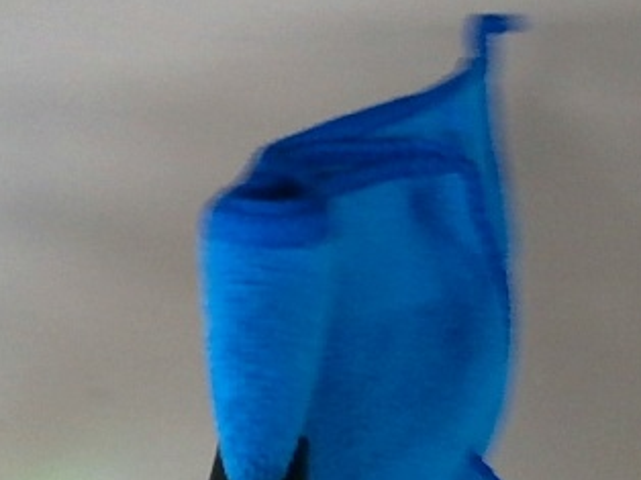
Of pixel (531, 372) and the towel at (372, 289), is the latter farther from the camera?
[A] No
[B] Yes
[A] No
